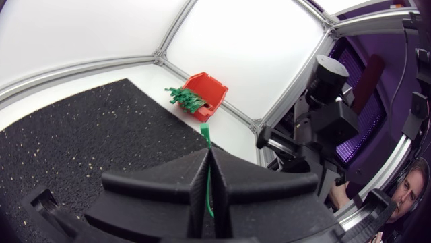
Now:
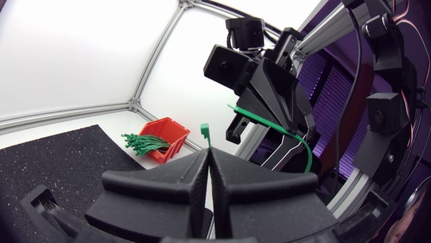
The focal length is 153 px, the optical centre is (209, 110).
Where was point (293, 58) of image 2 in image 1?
[328, 34]
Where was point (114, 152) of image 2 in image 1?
[154, 109]
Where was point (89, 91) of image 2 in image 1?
[116, 40]
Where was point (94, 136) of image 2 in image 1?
[127, 92]
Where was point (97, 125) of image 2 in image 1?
[126, 79]
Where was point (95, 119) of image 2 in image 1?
[121, 72]
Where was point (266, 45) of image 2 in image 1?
[304, 16]
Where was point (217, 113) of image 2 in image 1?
[252, 72]
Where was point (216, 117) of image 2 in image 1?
[251, 76]
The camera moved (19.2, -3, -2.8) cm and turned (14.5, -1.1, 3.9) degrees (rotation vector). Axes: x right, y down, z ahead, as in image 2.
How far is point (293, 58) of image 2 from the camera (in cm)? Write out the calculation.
Same point in image 1: (328, 34)
Lens distortion: too large to triangulate
Depth by eye ≈ 67.0 cm
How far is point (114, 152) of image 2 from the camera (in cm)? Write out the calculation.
Same point in image 1: (154, 109)
Lens distortion: too large to triangulate
Depth by eye ≈ 46.6 cm
